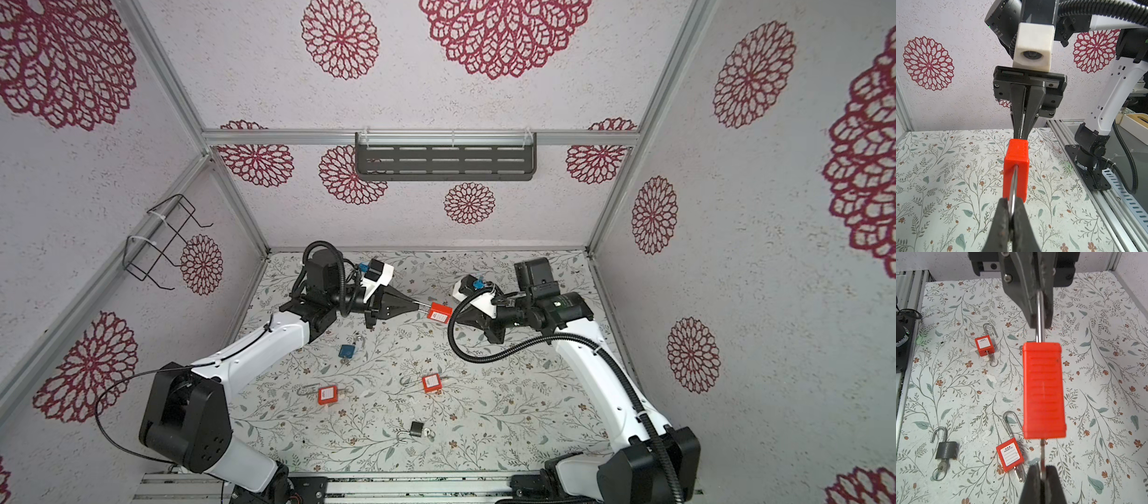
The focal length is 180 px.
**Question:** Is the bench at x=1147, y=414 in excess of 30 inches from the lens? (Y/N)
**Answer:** N.

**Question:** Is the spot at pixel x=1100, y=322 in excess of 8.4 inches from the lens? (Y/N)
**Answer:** Y.

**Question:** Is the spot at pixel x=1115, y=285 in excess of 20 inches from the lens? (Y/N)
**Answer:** Y.

